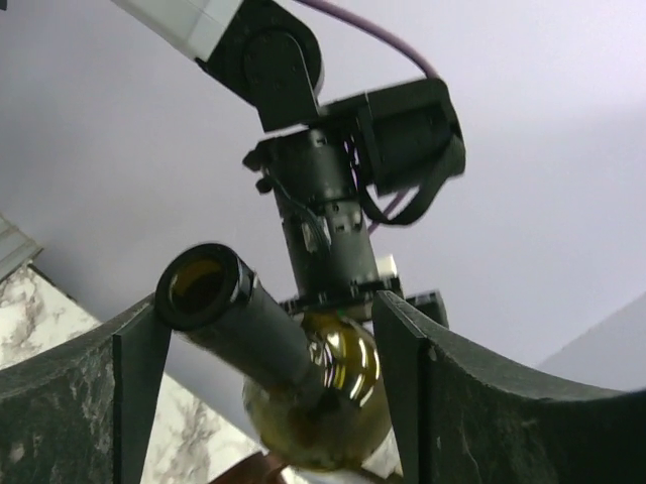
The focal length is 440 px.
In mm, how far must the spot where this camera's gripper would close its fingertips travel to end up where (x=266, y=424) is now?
91

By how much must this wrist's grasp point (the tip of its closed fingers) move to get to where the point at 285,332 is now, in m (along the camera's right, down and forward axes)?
(0.004, 0.011, 0.002)

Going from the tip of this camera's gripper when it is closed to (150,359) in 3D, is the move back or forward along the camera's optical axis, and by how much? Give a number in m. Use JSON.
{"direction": "back", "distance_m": 0.030}

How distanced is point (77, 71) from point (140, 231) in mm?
233

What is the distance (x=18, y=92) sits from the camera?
1.797 ft

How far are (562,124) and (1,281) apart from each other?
802 millimetres

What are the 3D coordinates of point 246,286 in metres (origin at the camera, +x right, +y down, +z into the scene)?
(-0.023, 0.013, 0.128)

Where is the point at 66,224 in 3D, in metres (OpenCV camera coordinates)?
(-0.383, -0.026, 0.622)

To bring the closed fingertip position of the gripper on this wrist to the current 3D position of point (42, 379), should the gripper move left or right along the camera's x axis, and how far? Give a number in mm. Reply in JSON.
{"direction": "left", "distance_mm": 32}

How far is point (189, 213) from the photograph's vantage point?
0.64 meters

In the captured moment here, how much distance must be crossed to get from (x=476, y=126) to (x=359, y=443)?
53.9 centimetres

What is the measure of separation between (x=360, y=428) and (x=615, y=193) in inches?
26.48

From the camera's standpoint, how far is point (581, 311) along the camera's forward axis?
30.69 inches

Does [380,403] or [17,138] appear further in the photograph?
[17,138]

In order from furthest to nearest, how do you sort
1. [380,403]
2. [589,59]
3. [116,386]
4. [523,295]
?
1. [523,295]
2. [589,59]
3. [380,403]
4. [116,386]

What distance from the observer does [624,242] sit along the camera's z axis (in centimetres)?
73.4

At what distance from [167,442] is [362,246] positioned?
48.0 centimetres

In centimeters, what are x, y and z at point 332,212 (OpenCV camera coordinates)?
(0.6, -1.9, 28.1)

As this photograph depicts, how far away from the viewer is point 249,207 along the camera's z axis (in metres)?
0.64

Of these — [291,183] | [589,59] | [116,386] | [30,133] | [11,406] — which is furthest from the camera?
[589,59]

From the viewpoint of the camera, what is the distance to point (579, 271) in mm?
747

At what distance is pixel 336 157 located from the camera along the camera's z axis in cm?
28.9

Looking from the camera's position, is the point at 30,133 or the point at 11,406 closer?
the point at 11,406

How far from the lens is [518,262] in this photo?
0.73m

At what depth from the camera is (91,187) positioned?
1.988 ft

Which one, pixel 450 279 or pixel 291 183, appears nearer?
pixel 291 183

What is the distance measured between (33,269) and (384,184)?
1.929 feet
